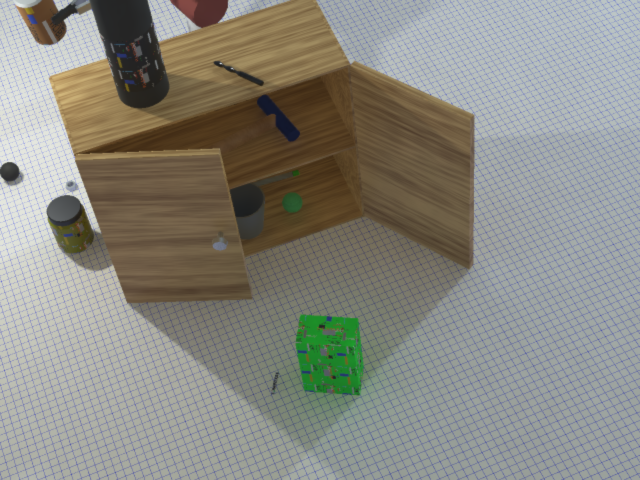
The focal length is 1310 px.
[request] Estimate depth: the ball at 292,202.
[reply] approx. 2.53 metres
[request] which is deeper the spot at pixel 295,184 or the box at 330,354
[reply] the spot at pixel 295,184
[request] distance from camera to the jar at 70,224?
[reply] approx. 2.48 metres
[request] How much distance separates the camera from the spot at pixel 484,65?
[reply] approx. 2.75 metres
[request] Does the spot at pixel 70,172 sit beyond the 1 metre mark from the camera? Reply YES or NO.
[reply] YES
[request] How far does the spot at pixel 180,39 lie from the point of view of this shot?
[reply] approx. 2.28 metres
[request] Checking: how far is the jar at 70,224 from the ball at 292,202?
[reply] approx. 0.42 metres
